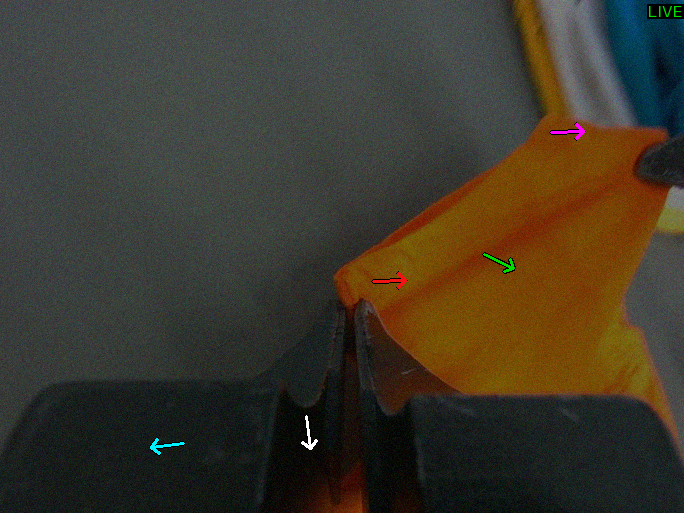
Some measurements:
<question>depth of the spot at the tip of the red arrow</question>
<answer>The camera is 15.8 centimeters from the spot at the tip of the red arrow.</answer>
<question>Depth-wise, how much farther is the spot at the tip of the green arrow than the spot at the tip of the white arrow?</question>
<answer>13.2 centimeters behind.</answer>
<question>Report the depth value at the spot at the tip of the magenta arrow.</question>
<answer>The camera is 18.9 centimeters from the spot at the tip of the magenta arrow.</answer>
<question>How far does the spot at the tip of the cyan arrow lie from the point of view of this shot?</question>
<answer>About 3.1 centimeters.</answer>
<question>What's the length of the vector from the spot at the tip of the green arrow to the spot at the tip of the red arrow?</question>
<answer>About 5.7 centimeters.</answer>
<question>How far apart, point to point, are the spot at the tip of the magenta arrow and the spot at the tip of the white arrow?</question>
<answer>Estimated: 19.5 centimeters.</answer>
